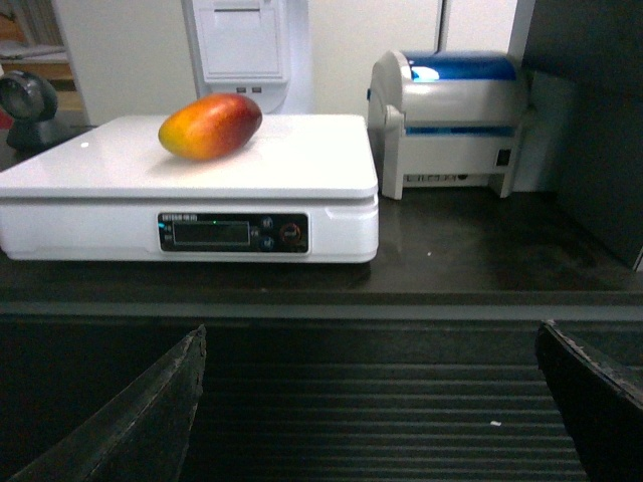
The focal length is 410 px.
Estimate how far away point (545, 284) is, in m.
0.373
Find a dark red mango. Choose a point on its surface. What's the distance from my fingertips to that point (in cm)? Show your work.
Where the fingertips would meet: pixel (363, 341), depth ≈ 10.1 cm
Dark red mango: pixel (212, 125), depth ≈ 38.0 cm
Forward = object depth - fingertip depth = 38.0 - 10.1 = 27.9 cm
Right of the fingertips ≈ -11.8 cm
Down from the fingertips ≈ -14.1 cm
Distance = sqrt(forward^2 + right^2 + down^2) = sqrt(27.9^2 + (-11.8)^2 + (-14.1)^2) = 33.4 cm
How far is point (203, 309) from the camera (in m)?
0.376
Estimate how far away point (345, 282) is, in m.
0.376
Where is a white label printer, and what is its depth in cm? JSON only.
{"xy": [452, 121], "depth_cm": 48.8}
